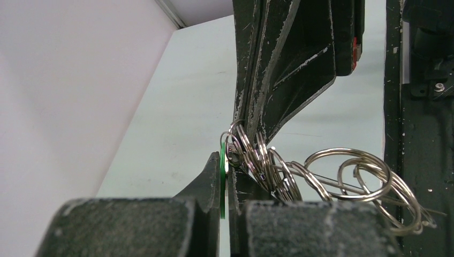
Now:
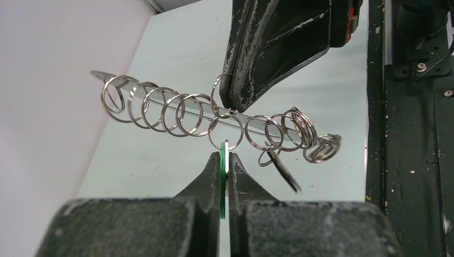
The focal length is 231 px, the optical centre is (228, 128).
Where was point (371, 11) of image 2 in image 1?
[388, 32]
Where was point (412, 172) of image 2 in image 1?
[430, 190]
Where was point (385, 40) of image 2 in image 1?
[402, 60]
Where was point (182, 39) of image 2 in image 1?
[203, 53]
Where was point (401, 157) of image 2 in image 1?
[418, 175]
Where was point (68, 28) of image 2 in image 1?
[99, 40]
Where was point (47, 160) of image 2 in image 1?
[71, 161]
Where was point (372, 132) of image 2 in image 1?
[389, 149]
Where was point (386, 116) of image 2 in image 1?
[403, 134]
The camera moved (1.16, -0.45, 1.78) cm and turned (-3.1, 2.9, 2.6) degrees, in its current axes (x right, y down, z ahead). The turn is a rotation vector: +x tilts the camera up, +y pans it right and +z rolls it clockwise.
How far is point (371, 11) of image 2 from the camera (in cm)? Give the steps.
In image 1: (388, 32)
Lens distortion: small
With the camera's turn undone = (388, 32) rotated by (3.1, -2.9, -2.6) degrees = (370, 14)
Disparity in y = 14 - 11 = 3 px, too small to triangulate
Estimated depth ≈ 45.5 cm
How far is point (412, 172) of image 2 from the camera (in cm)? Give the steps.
In image 1: (430, 190)
Lens distortion: small
With the camera's turn undone = (430, 190) rotated by (3.1, -2.9, -2.6) degrees = (410, 166)
Disparity in y = 166 - 172 = -6 px, too small to triangulate
Estimated depth ≈ 32.1 cm
